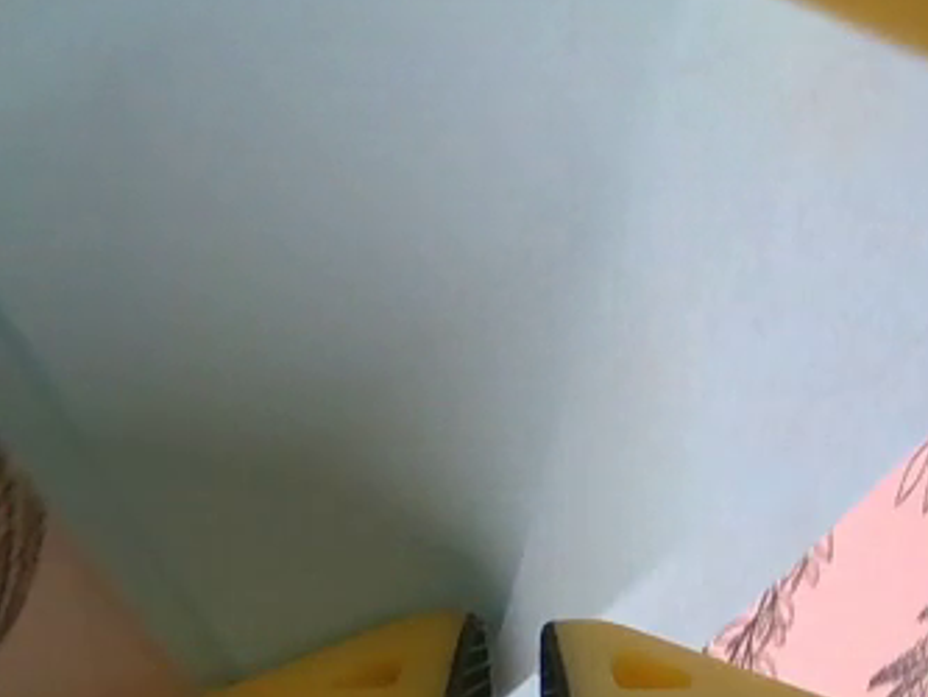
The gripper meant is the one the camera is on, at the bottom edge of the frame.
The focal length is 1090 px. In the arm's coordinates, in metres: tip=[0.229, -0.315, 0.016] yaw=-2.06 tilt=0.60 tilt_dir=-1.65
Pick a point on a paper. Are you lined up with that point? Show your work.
Paper: pixel (313, 157)
Where the gripper would land, going straight down: (495, 654)
Offset right in the image ≈ -0.015 m
Offset up in the image ≈ 0.045 m
Image right, in the arm's axes = (cos(yaw), sin(yaw)) = (cos(-2.06), sin(-2.06)) = (-0.470, -0.883)
Image up, in the arm's axes = (-sin(yaw), cos(yaw)) = (0.883, -0.470)
Move = offset right · image right + offset up · image up = -0.015 · (-0.470, -0.883) + 0.045 · (0.883, -0.470) = (0.047, -0.008) m
New position = tip + move = (0.229, -0.315) + (0.047, -0.008) = (0.276, -0.323) m
Distance to move = √(0.047² + (-0.008)²) = 0.048 m
Lined up (within 0.02 m)? 0.048 ≥ 0.02, so no
